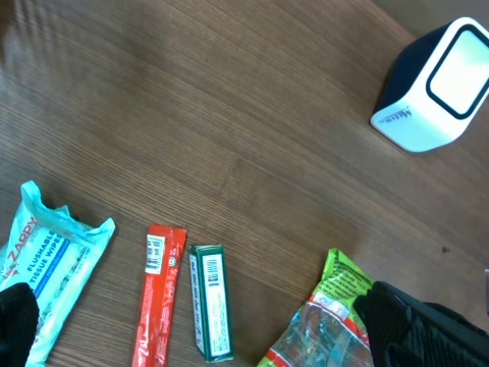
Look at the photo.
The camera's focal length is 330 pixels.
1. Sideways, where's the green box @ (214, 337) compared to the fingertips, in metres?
right 0.010 metres
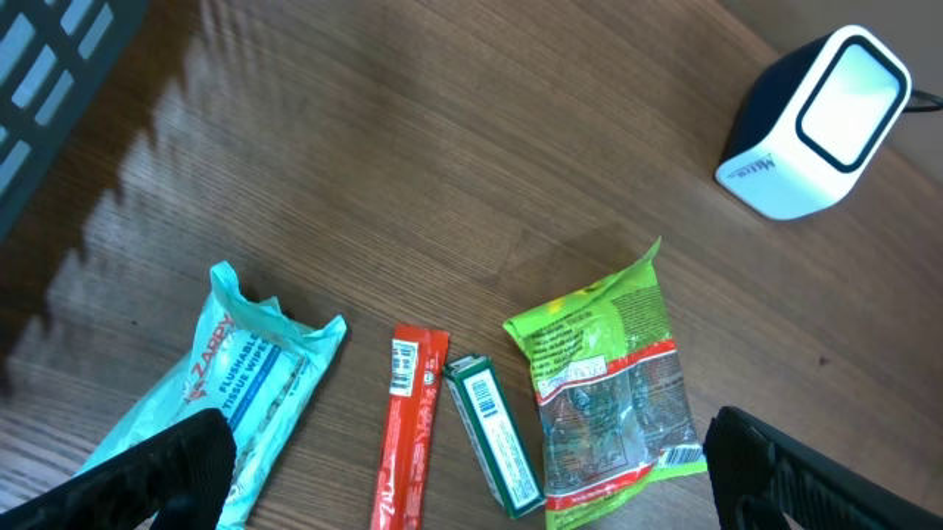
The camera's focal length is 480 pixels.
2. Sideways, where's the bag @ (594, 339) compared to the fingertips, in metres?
right 0.078 metres
